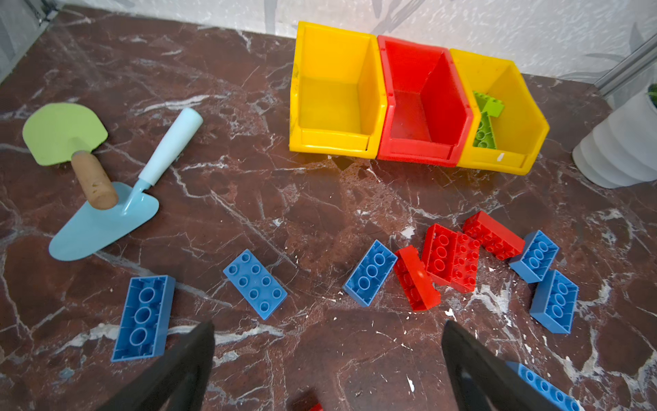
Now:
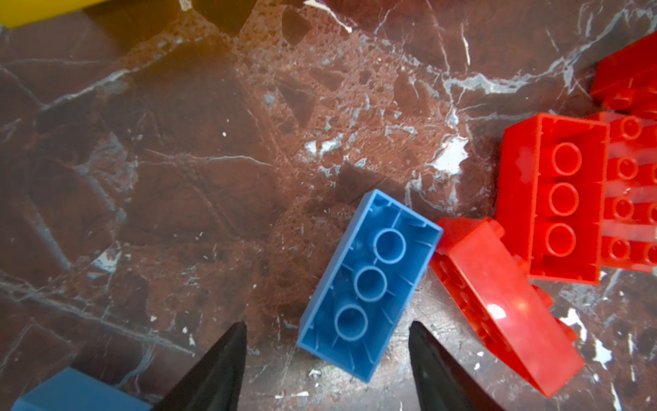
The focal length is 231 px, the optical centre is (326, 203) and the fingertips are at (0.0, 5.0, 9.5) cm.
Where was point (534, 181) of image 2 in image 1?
[430, 241]
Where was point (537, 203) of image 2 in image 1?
[433, 251]
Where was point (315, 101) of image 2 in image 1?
[363, 198]
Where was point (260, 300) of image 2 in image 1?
[327, 256]
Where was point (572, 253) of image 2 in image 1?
[443, 271]
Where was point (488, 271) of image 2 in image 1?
[412, 260]
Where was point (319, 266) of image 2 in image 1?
[351, 252]
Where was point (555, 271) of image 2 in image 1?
[437, 275]
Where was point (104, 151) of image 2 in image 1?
[289, 188]
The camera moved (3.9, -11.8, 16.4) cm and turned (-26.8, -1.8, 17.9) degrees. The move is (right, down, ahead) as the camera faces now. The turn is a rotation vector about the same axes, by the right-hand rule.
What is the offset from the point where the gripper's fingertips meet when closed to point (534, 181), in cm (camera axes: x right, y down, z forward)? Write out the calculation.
Match in image 1: (430, 241)
Lens distortion: small
Corrected for the turn = (430, 241) rotated by (26.8, 1.8, -17.9) degrees = (436, 93)
Parallax in x = 436 - 534 = -98 px
Pixels from centre = 436 - 326 = 110 px
Depth = (focal length × move right - pixels from centre × move ahead) / parallax = (231 × 3.9 - 110 × 16.4) / (-98) = (900.9 - 1804) / (-98) = -903.1 / (-98) = 9.2 cm
Right of the camera = (x - centre x) × depth / focal length = (534 - 326) × 9.2 / 231 = 8.3 cm
Down from the camera = (y - centre y) × depth / focal length = (181 - 203) × 9.2 / 231 = -0.9 cm
Offset = (right, down, depth) - fingertips = (8.3, -0.9, 9.2) - (0.0, 5.0, 9.5) = (8.3, -5.9, -0.3) cm
Would closing now pinch that exact spot? no
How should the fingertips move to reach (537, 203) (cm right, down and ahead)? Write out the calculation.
Match in image 1: (433, 251)
Lens distortion: small, but non-square pixels can throw off triangulation
Estimated depth ≈ 10.0 cm
Right of the camera = (x - centre x) × depth / focal length = (537 - 326) × 10.0 / 231 = 9.1 cm
Down from the camera = (y - centre y) × depth / focal length = (203 - 203) × 10.0 / 231 = 0.0 cm
Offset = (right, down, depth) - fingertips = (9.1, 0.0, 10.0) - (0.0, 5.0, 9.5) = (9.1, -5.0, 0.5) cm
Would closing now pinch that exact spot? no
